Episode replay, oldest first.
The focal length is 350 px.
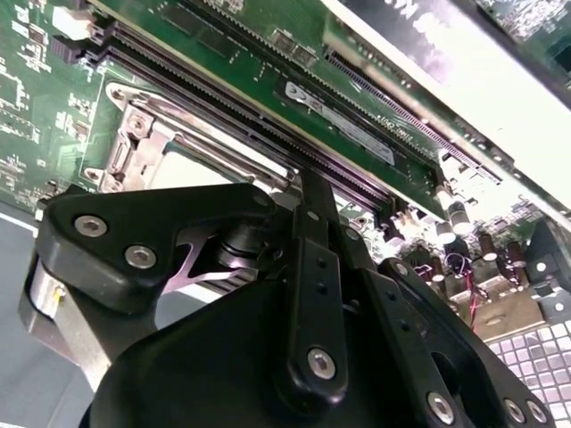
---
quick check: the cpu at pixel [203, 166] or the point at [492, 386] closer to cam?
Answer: the point at [492, 386]
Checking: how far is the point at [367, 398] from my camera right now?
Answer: 7.0 cm
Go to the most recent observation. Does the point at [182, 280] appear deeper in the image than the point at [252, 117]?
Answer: no
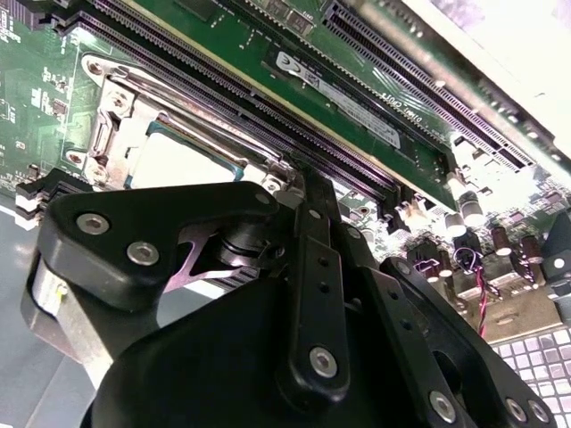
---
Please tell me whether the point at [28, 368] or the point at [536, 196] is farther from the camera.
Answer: the point at [28, 368]
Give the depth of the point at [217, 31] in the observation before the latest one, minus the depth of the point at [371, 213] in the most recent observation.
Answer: -5.7 cm
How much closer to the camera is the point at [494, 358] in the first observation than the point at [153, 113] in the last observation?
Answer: 4.2 cm
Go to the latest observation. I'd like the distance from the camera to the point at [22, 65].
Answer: 13.6 cm
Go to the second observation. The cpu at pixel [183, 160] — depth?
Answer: 15.1 cm
